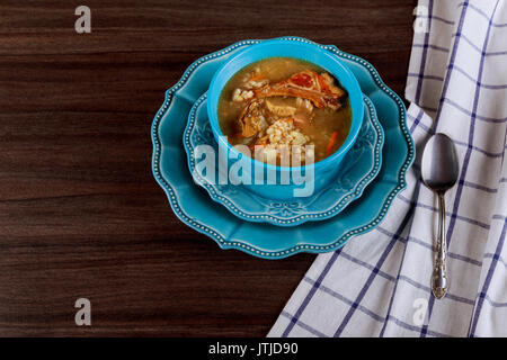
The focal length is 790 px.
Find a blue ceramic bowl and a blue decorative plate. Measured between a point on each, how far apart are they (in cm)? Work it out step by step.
Blue ceramic bowl: pixel (286, 172), depth ~ 75.2 cm
Blue decorative plate: pixel (268, 233), depth ~ 77.7 cm
Difference across the image ~ 6.2 cm
Depth difference = 77.7 - 75.2 = 2.5 cm
Total distance = sqrt(difference across the image**2 + depth difference**2) = sqrt(6.2**2 + 2.5**2) = 6.7 cm
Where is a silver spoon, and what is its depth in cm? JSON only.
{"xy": [439, 183], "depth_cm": 82.8}
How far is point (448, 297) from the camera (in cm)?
79.4
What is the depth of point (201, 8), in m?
0.929
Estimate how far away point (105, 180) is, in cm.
83.8
